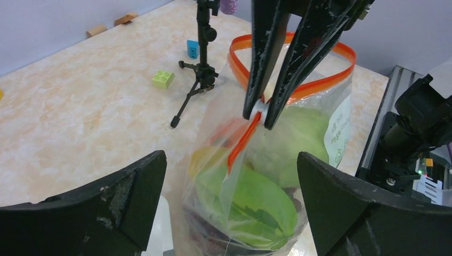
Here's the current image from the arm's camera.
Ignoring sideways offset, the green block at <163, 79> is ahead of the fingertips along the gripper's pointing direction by 313 mm.
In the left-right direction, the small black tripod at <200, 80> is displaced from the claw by 57 mm to the left.
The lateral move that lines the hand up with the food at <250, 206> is 17 mm to the right.
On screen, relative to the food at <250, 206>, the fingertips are higher.
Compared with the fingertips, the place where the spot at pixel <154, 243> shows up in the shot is lower.
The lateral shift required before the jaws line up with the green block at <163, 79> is 142 mm to the left.
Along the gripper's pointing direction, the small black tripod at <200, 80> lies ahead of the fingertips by 281 mm.
